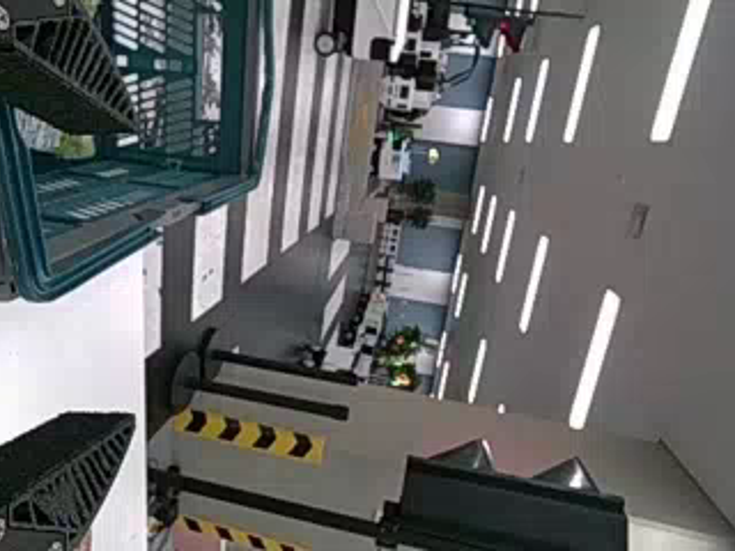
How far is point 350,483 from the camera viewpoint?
250.5cm

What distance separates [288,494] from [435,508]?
1129mm

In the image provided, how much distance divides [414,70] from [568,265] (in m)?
5.044

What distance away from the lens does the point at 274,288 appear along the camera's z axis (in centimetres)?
418.0

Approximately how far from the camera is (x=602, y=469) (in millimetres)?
2712

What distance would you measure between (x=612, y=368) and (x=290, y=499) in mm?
2616

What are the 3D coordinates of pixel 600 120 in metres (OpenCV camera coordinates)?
(2.278, -1.531, 5.104)

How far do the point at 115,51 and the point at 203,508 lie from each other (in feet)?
8.939

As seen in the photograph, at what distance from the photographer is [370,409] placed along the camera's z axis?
9.608 ft

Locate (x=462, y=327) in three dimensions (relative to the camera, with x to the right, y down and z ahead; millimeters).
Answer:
(2104, 1164, 11462)

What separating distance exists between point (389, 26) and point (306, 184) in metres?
1.511

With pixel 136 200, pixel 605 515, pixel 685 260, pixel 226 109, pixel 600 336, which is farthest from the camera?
pixel 600 336

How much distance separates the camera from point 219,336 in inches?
117.70

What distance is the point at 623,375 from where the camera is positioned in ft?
12.129

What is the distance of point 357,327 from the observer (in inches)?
414.98

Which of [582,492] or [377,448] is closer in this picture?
[582,492]

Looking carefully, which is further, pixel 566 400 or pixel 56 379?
pixel 566 400

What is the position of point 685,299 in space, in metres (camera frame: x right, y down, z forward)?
(1.863, 0.142, 3.102)

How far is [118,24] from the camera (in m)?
0.430

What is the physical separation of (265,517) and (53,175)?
262.6cm

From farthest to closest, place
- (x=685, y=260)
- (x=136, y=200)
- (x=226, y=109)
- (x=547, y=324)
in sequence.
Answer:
(x=547, y=324) > (x=685, y=260) > (x=226, y=109) > (x=136, y=200)

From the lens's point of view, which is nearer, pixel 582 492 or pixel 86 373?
pixel 86 373

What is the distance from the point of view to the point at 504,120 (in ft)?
35.856
